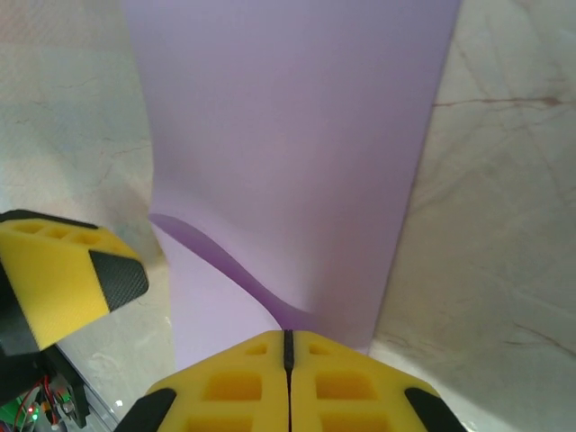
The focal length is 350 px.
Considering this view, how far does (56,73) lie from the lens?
0.17 metres

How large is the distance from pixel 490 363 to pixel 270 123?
0.08m

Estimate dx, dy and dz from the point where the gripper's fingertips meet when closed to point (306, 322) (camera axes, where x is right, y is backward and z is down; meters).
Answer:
(0.006, -0.020, -0.001)

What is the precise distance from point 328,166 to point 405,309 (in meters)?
0.04

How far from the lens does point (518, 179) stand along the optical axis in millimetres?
65

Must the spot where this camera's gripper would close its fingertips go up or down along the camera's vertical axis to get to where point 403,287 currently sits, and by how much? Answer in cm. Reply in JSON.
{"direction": "up", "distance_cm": 1.8}

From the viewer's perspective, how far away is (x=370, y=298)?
0.10m

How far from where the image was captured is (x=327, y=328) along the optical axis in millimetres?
108

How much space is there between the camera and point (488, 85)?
0.06m

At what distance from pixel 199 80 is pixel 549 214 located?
0.10 metres

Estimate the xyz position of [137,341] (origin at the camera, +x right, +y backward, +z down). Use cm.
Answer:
(-8.9, -21.3, 7.5)

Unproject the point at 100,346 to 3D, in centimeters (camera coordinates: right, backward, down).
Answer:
(-13.8, -26.3, 9.7)

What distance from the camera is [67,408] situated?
375mm

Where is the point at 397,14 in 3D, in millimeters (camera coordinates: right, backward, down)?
(23, -70, -40)

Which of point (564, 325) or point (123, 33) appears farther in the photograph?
point (123, 33)

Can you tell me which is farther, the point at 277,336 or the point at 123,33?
the point at 123,33

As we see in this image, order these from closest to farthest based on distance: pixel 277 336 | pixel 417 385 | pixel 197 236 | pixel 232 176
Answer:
pixel 417 385 < pixel 277 336 < pixel 232 176 < pixel 197 236

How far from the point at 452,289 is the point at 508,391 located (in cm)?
2.6

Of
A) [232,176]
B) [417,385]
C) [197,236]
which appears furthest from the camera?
[197,236]

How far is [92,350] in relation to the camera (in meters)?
0.28

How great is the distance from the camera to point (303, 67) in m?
0.09

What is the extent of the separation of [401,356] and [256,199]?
0.06m

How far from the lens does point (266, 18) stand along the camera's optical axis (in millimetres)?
89

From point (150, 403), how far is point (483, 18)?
8.8cm

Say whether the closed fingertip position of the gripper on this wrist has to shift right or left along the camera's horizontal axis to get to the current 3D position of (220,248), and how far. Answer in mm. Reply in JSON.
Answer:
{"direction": "left", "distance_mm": 25}

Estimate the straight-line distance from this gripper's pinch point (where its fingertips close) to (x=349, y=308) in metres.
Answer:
0.02

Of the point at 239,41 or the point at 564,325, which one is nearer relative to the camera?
the point at 564,325
